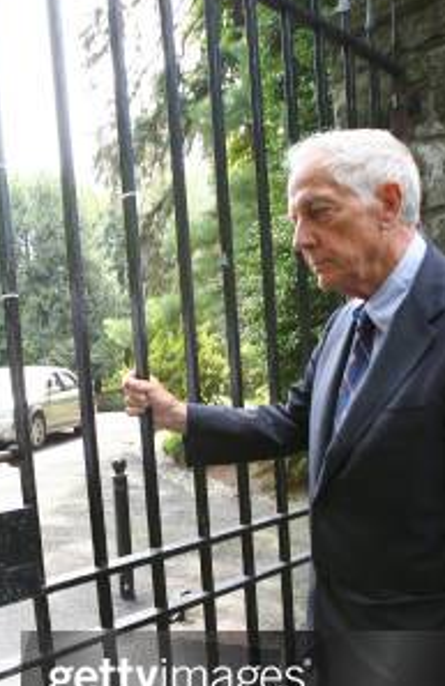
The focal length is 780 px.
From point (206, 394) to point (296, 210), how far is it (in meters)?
10.8

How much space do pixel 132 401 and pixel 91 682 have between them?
0.86 metres

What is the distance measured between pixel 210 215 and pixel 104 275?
68.6 feet

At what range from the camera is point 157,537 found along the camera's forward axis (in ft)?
6.58

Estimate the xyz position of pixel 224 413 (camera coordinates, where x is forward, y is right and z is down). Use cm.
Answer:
(218, 1, 20)

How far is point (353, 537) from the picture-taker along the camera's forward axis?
1783 mm

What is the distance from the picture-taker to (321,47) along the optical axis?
2735mm

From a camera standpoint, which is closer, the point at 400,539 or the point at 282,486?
the point at 400,539

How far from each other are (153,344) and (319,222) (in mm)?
10516

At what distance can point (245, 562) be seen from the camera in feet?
7.73

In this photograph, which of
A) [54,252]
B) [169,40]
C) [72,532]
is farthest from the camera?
[54,252]

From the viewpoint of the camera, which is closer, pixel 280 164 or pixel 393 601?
pixel 393 601

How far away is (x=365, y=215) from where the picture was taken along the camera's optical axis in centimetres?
184

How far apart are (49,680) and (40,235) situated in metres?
31.7

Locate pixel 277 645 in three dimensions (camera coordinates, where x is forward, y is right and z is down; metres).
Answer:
(3.83, 0.29, 1.55)

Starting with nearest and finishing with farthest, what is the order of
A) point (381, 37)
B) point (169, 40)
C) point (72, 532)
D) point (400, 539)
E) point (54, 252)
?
1. point (400, 539)
2. point (169, 40)
3. point (381, 37)
4. point (72, 532)
5. point (54, 252)

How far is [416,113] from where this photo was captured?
301 cm

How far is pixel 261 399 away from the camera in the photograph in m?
11.6

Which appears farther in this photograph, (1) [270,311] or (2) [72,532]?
(2) [72,532]

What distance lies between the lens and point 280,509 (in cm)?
250

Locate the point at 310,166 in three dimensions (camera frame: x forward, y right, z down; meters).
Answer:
(1.86, 0.19, -0.38)

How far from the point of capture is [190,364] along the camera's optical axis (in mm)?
2230

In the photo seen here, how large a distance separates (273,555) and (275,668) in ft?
11.3
